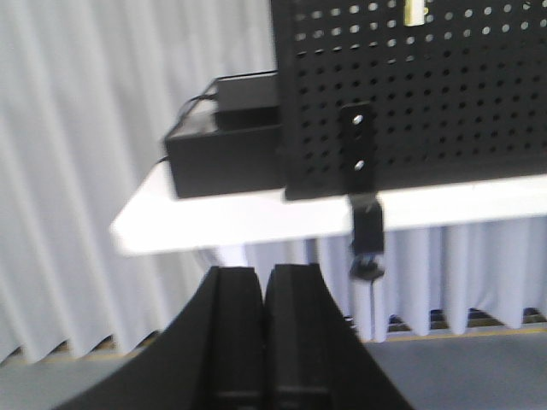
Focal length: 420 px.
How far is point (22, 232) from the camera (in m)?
1.317
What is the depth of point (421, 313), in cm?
128.9
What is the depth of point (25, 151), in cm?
122.5
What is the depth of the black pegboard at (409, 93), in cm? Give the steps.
True size ≈ 14.9 cm
Opposite edges: (409, 27), (409, 185)
Size in the image = 185 - 27 = 158 px
Depth = focal length * true size / size in the image = 420 * 14.9 / 158 = 39.6 cm
